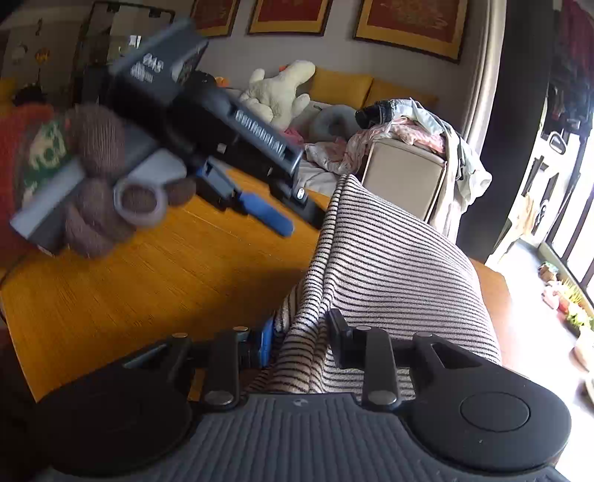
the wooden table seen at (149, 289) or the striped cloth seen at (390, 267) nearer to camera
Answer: Should be the striped cloth.
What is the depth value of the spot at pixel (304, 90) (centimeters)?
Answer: About 152.3 cm from the camera.
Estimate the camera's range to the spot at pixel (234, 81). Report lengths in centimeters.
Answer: I'd estimate 184.9 cm.
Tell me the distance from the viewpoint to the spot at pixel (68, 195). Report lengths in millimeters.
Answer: That's 103 mm.
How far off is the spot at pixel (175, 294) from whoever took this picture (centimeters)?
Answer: The camera is 21.4 cm from the spot at pixel (175, 294).
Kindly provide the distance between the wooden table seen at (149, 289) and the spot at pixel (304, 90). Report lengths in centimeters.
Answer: roughly 168.6 cm
